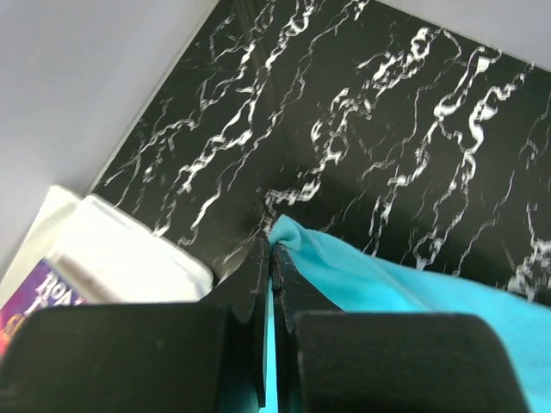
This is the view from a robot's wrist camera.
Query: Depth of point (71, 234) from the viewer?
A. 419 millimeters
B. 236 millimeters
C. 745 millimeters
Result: A
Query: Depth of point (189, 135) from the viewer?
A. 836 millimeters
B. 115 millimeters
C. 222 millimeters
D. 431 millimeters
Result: D
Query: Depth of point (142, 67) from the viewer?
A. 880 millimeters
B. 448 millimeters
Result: B
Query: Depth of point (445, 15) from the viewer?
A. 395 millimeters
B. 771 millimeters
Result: A
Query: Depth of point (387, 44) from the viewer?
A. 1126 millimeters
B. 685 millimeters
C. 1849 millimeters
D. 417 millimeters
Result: D
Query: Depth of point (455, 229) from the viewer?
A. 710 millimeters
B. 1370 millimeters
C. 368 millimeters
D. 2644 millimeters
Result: C
